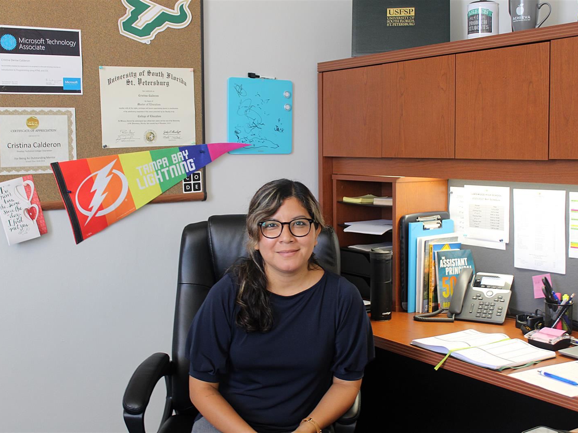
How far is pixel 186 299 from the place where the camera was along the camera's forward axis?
76.9 inches

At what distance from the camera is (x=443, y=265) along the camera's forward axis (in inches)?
93.1

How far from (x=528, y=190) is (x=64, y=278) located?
1747 millimetres

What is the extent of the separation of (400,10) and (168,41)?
0.91 metres

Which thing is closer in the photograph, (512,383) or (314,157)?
(512,383)

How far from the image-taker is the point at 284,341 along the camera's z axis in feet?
5.55

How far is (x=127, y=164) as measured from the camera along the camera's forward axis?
89.4 inches

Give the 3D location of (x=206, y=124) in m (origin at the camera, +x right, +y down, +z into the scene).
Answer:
(-0.33, -0.38, 2.45)

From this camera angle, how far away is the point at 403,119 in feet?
7.46

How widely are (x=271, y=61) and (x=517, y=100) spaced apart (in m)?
1.06

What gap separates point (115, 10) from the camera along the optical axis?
2.20 meters

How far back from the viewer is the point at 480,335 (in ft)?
6.65

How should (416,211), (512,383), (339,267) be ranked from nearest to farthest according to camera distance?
(512,383)
(339,267)
(416,211)

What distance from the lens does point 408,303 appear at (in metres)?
2.35

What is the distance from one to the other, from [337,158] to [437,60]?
0.68 meters

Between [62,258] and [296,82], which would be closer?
[62,258]

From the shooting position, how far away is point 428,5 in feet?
7.74

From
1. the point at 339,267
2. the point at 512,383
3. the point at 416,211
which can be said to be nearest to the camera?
the point at 512,383

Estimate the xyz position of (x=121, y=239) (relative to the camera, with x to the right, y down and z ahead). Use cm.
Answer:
(-64, 9, 230)

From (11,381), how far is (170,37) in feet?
4.58

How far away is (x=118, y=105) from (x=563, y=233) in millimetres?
1680

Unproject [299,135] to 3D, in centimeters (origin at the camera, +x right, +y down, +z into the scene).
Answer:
(5, -36, 267)

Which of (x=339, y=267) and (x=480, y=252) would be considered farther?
(x=480, y=252)
